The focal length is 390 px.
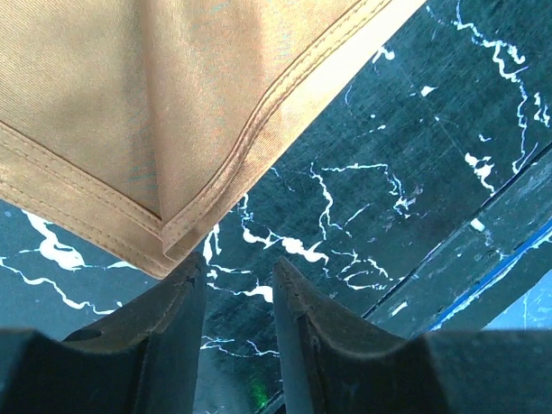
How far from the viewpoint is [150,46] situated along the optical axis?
4.93 inches

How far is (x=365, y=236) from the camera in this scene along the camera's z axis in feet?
0.734

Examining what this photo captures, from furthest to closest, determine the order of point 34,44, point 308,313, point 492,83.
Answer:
point 492,83 → point 34,44 → point 308,313

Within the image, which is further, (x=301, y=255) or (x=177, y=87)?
(x=301, y=255)

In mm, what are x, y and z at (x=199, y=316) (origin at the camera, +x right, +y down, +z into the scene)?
(-24, 34, 121)

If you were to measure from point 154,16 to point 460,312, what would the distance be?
0.292 metres

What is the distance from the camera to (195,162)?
13.9 centimetres

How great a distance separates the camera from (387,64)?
171mm

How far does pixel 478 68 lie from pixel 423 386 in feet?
0.635

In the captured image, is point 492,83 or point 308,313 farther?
point 492,83

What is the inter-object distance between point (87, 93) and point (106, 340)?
9.7 centimetres

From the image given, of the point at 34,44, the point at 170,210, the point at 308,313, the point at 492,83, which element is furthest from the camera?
the point at 492,83

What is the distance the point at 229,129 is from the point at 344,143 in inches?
2.52

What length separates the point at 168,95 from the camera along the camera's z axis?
12.9cm

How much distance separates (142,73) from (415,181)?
149 millimetres

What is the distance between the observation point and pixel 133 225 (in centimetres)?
16.2

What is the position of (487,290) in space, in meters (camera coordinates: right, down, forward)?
(0.158, 0.063, 0.303)

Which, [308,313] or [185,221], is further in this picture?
[185,221]

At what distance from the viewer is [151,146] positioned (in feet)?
0.485

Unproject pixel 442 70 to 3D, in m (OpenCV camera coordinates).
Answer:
(0.075, -0.061, 0.183)

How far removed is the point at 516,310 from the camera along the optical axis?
1.114ft

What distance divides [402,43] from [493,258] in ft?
0.610

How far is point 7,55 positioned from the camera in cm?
11.6
